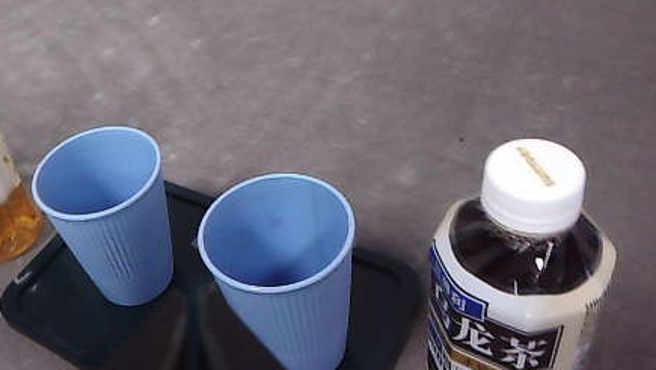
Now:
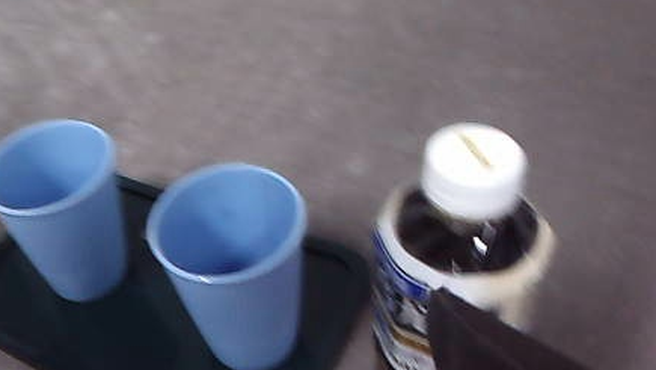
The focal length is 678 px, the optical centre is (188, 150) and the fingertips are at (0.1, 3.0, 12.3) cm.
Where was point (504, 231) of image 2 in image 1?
[565, 249]
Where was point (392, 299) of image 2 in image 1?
[449, 316]
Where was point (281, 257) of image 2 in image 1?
[331, 269]
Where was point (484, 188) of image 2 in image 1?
[545, 204]
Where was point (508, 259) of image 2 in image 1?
[570, 277]
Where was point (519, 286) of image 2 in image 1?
[581, 305]
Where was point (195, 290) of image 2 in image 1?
[245, 300]
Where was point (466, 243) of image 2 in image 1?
[526, 261]
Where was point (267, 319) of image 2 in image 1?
[317, 331]
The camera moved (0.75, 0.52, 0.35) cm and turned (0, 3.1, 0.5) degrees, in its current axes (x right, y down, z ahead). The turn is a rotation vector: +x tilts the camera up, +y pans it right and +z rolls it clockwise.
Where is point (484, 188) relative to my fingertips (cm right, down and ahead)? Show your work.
Match in image 1: (545, 204)
Lens distortion: small, but the parallax is too slight for a reliable depth
Depth: about 24.0 cm
Right of the camera = (x - centre x) * depth / focal length = (484 - 188) * 24.0 / 678 = 10.5 cm
Down from the camera = (y - centre y) * depth / focal length = (188 - 150) * 24.0 / 678 = 1.3 cm
Offset = (right, down, depth) - fingertips = (10.5, 1.3, 24.0) - (0.1, 3.0, 12.3) = (10.4, -1.7, 11.7) cm
Between the fingers? no
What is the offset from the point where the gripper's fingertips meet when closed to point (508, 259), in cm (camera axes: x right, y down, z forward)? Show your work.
Match in image 1: (570, 277)
Lens distortion: small
With the camera's turn undone = (570, 277) rotated by (0, -3.1, -0.5) degrees = (524, 270)
Parallax in x = 524 - 508 = 16 px
Pixels from centre = 524 - 188 = 336 px
Depth = (focal length * move right - pixels from centre * move ahead) / parallax = (678 * 0.75 - 336 * 0.35) / 16 = (508.5 - 117.6) / 16 = 390.9 / 16 = 24.4 cm
Right of the camera = (x - centre x) * depth / focal length = (508 - 188) * 24.4 / 678 = 11.5 cm
Down from the camera = (y - centre y) * depth / focal length = (259 - 150) * 24.4 / 678 = 3.9 cm
Offset = (right, down, depth) - fingertips = (11.5, 3.9, 24.4) - (0.1, 3.0, 12.3) = (11.4, 0.9, 12.1) cm
Between the fingers? no
